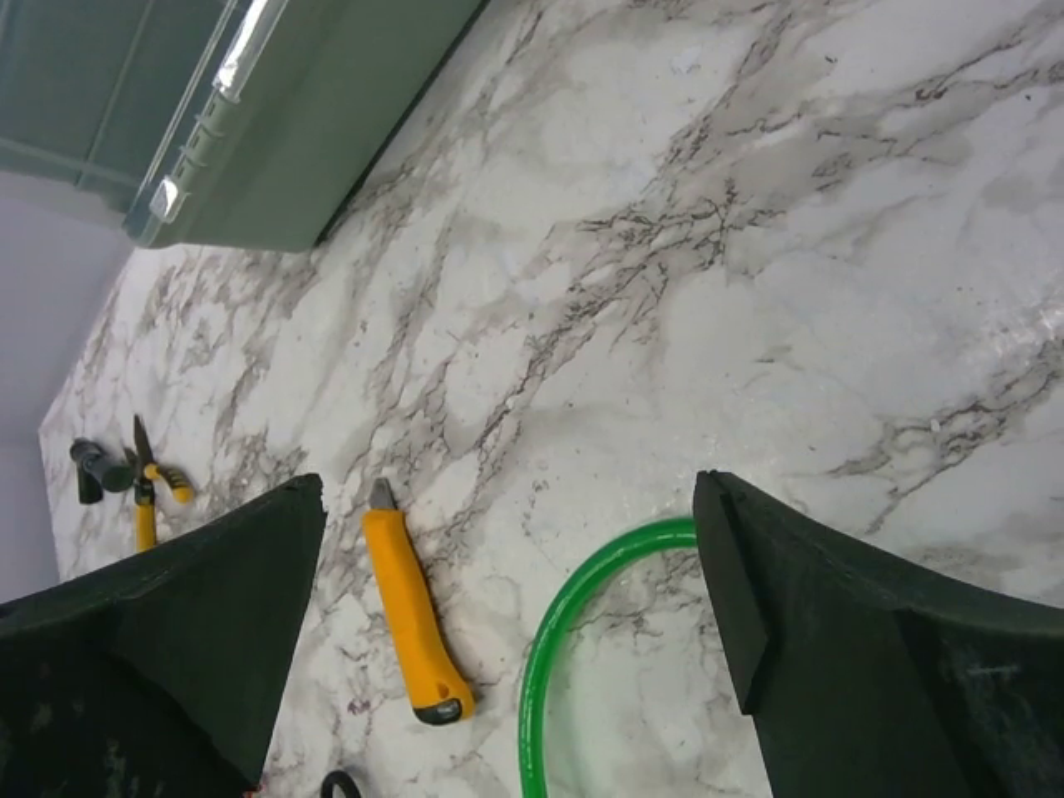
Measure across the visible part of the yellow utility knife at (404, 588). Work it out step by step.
Real size ≈ 14.0 cm
Opposite edges: (372, 490), (449, 722)
Size in the image = sqrt((449 - 372)^2 + (722 - 490)^2) = 244 px
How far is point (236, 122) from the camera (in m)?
0.321
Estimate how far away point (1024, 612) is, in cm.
6.8
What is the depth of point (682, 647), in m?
0.274
